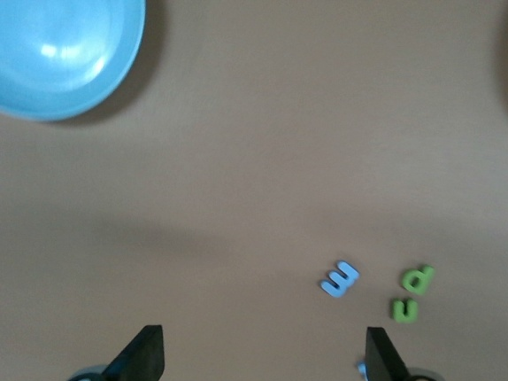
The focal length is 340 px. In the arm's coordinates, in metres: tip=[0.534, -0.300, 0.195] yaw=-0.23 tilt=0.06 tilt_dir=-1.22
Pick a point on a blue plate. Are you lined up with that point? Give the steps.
Blue plate: pixel (69, 50)
Spot straight below the gripper: (270, 251)
Gap right in the image ≈ -0.181 m
Gap up in the image ≈ 0.197 m
Image right, in the arm's axes = (cos(yaw), sin(yaw)) = (cos(-0.23), sin(-0.23)) = (0.974, -0.228)
Image up, in the arm's axes = (-sin(yaw), cos(yaw)) = (0.228, 0.974)
Move = gap right × image right + gap up × image up = -0.181 × (0.974, -0.228) + 0.197 × (0.228, 0.974) = (-0.131, 0.233) m
New position = tip + move = (0.534, -0.300) + (-0.131, 0.233) = (0.403, -0.067) m
Distance to move = √((-0.131)² + 0.233²) = 0.267 m
Lined up (within 0.02 m)? 0.267 ≥ 0.02, so no
